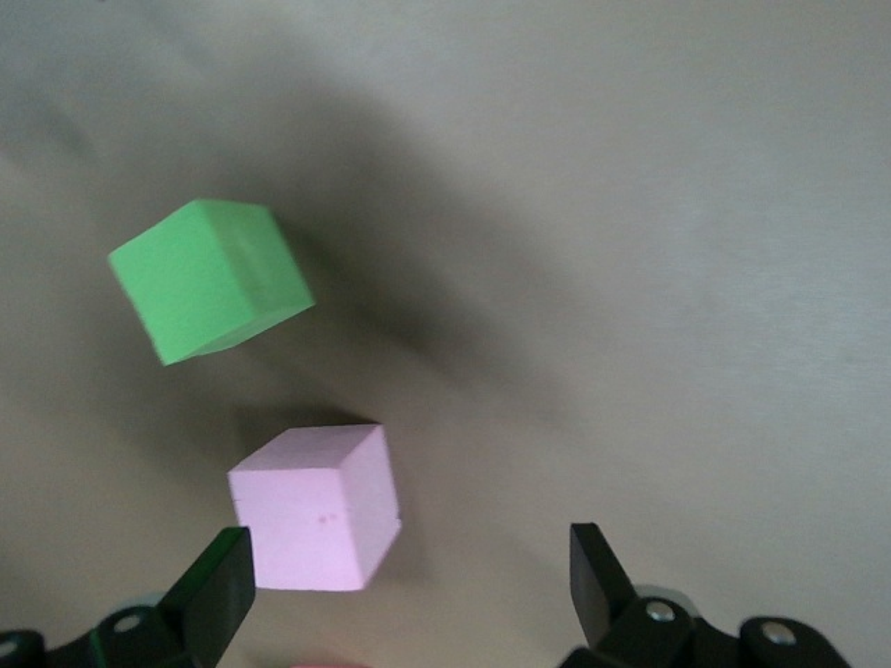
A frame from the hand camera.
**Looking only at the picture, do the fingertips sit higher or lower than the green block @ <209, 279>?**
lower

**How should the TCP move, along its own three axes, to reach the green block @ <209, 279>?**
89 millimetres left, 76 millimetres up and 73 millimetres forward

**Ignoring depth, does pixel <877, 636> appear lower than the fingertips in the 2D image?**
yes

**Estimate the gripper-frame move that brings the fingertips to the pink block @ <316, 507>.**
49 millimetres left, 27 millimetres down and 79 millimetres forward

